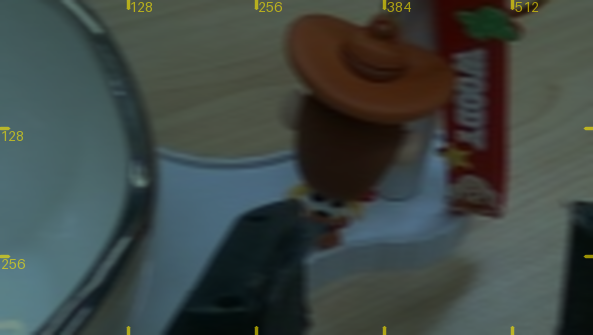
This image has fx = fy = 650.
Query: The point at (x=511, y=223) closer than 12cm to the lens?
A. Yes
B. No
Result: B
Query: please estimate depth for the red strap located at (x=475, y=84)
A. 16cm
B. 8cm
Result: A
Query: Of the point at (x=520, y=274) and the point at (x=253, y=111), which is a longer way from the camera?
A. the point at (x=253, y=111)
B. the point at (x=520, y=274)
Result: A
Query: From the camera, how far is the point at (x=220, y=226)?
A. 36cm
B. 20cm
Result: B
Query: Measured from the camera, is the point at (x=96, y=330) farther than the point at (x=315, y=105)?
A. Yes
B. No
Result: B
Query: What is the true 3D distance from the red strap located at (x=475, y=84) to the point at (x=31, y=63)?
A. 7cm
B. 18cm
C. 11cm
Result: C
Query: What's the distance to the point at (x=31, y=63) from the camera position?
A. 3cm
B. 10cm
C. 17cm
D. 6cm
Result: C
